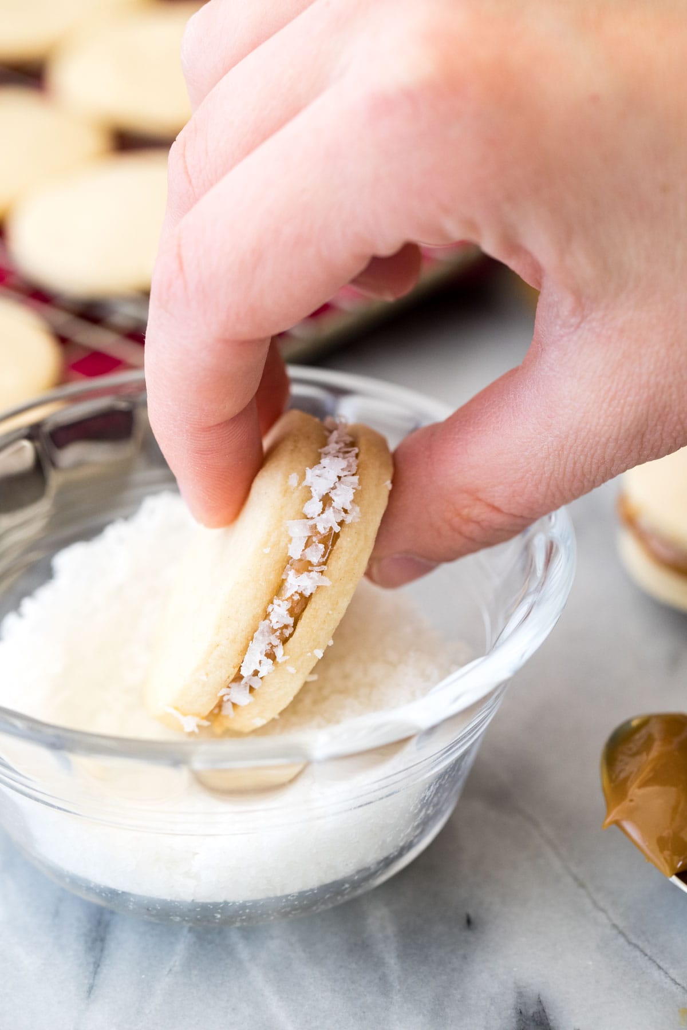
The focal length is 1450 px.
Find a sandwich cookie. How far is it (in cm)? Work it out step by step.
Location: (271, 578)
Endpoints: (184, 729), (360, 427)
Span in pixels = √((360 − 184)² + (729 − 427)²) = 350 px
True span ≈ 5.1 cm
Depth = focal length × true span ÷ span in pixels = 1450 × 5.1 ÷ 350 = 21.1 cm
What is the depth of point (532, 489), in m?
0.21
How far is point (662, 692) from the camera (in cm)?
27.5
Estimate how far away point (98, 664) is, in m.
0.24
